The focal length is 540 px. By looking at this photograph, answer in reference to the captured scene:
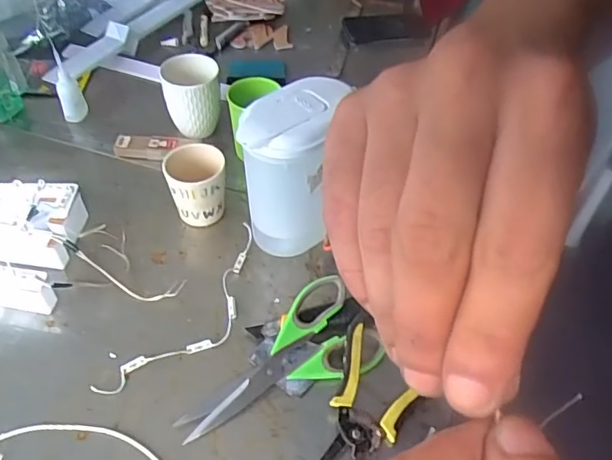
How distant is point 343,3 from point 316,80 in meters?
0.677

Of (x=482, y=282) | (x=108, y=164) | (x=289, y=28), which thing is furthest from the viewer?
(x=289, y=28)

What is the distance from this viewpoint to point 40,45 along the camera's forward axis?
979 millimetres

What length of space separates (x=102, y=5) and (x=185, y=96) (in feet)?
1.527

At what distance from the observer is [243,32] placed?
106.2cm

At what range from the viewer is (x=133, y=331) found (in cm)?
59.4

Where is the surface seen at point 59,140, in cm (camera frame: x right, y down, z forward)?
(-38.2, -13.8, 83.8)

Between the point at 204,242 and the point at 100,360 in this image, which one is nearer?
the point at 100,360

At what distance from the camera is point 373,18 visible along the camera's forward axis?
3.564ft

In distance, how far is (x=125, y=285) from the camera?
0.634 metres

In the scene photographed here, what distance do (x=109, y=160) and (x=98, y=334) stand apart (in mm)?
303

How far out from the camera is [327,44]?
1055 millimetres

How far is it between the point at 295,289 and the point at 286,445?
18.4 cm

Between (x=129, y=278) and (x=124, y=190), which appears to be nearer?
(x=129, y=278)

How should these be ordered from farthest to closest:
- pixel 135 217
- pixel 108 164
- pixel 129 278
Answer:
pixel 108 164
pixel 135 217
pixel 129 278

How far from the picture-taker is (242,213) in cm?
72.3

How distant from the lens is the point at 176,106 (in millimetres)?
783

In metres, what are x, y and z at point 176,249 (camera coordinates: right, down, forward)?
(-0.162, 0.024, 0.678)

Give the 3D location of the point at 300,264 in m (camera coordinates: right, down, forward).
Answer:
(-0.006, 0.042, 0.668)

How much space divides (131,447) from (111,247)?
10.24 inches

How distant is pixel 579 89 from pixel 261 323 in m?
0.506

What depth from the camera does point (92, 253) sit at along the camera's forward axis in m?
0.669

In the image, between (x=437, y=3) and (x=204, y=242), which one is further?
(x=437, y=3)
